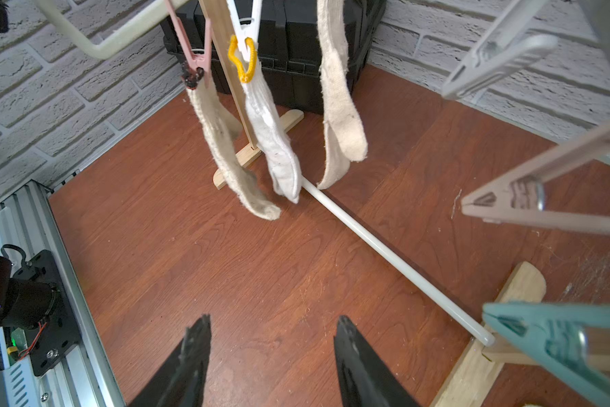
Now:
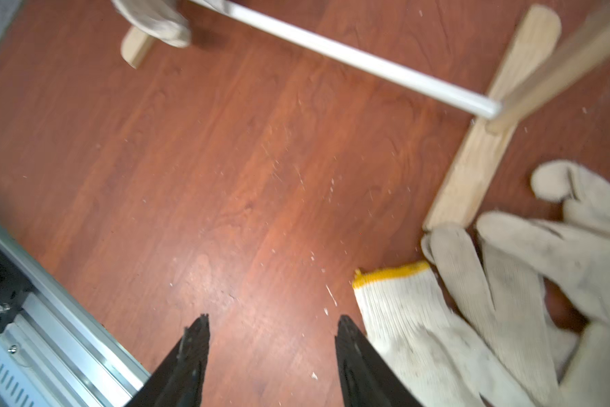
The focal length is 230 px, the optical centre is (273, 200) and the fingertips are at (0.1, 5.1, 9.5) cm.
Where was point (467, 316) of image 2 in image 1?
out of view
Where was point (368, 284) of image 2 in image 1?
out of view
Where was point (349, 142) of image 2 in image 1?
[369, 315]
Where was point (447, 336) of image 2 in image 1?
out of view
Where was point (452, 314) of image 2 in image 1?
out of view
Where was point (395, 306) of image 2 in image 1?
out of view
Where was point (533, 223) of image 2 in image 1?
out of view
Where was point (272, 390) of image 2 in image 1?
out of view
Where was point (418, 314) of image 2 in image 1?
out of view
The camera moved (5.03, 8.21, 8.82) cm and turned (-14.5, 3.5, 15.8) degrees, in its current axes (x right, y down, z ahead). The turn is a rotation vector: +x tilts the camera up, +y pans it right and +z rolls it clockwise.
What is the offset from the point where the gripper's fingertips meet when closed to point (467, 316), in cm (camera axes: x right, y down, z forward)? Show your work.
Same point in image 1: out of view, so can't triangulate
Depth by eye ≈ 19.3 cm
Right of the camera ≈ 16.4 cm
Down from the camera ≈ 9.2 cm
From the fingertips = (right, down, depth) − fingertips = (16.4, 9.2, 19.3) − (0.1, 5.1, 9.5) = (16.3, 4.1, 9.8) cm
If I closed now, would that point be between the fingertips? no
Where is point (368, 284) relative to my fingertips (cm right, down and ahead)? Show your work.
Same point in image 1: out of view, so can't triangulate
Depth by eye ≈ 20.8 cm
Right of the camera ≈ 8.6 cm
Down from the camera ≈ 7.1 cm
From the fingertips = (right, down, depth) − fingertips = (8.6, 7.1, 20.8) − (0.1, 5.1, 9.5) = (8.5, 2.0, 11.3) cm
If I closed now, would that point be between the fingertips? no
